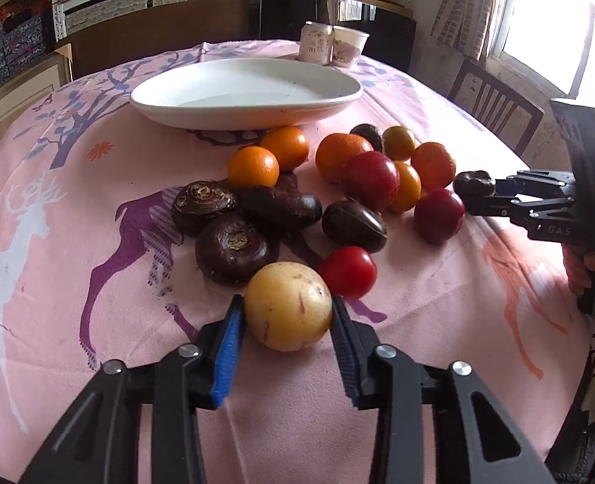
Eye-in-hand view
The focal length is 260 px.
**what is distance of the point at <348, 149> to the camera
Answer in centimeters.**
17.6 centimeters.

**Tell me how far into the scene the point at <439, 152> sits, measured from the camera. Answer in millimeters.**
The depth is 197 millimeters.

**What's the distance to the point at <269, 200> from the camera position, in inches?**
That's 5.7 inches.

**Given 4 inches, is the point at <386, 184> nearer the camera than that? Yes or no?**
no

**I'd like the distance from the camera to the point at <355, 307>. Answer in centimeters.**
The depth is 14.0 centimeters.

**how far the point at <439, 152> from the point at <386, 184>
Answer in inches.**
3.8 inches or so.

